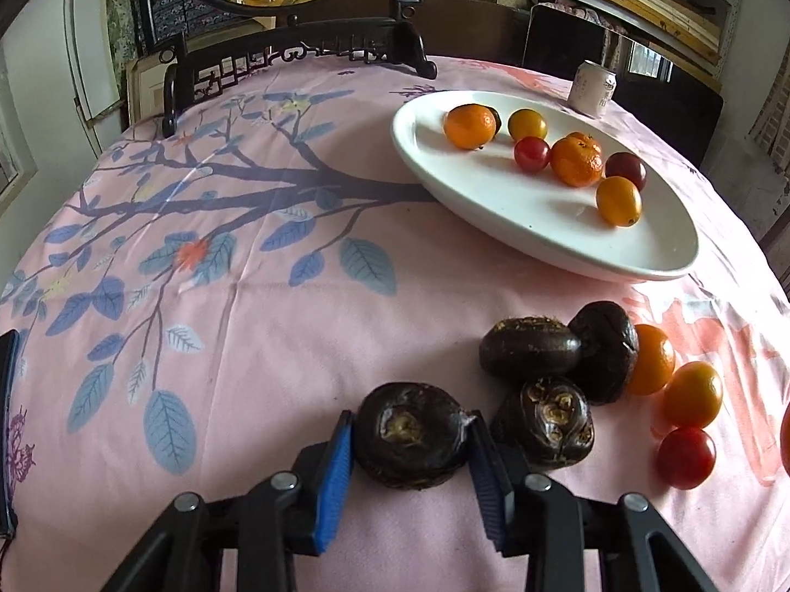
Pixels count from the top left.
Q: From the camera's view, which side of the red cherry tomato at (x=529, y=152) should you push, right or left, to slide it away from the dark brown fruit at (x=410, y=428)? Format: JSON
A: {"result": "left"}
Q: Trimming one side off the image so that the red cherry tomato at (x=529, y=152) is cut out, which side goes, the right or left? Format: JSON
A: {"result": "right"}
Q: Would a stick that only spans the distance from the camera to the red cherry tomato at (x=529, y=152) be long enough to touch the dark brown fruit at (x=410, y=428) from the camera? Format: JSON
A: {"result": "yes"}
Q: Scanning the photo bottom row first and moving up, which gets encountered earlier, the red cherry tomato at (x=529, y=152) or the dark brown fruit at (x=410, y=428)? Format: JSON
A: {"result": "the dark brown fruit"}
